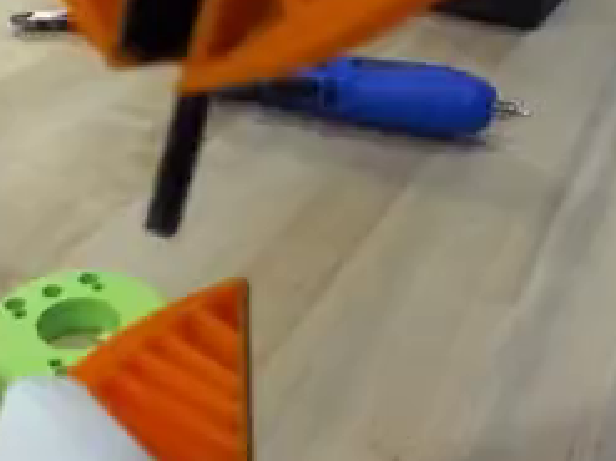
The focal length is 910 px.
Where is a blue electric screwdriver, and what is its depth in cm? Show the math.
Location: (400, 95)
Opposite edges: (370, 126), (379, 62)
Size in the image = sqrt((379 - 370)^2 + (126 - 62)^2) = 65 px
Actual size ≈ 4.2 cm
Depth = focal length * actual size / size in the image = 910 * 4.2 / 65 = 58.8 cm
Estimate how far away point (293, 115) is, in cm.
63.9
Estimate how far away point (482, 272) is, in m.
0.491
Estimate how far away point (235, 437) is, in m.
0.154
